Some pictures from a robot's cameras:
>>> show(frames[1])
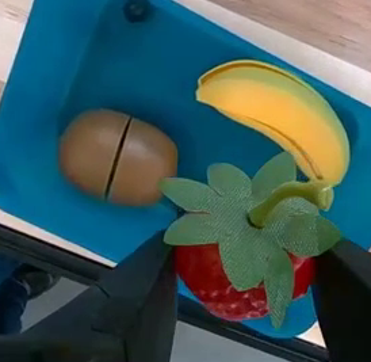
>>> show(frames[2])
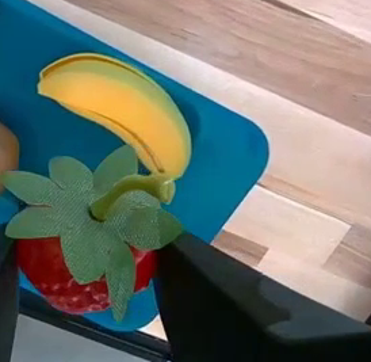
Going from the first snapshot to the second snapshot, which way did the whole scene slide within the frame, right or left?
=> left
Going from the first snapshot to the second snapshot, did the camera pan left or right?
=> right
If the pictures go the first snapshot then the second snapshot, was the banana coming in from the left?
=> no
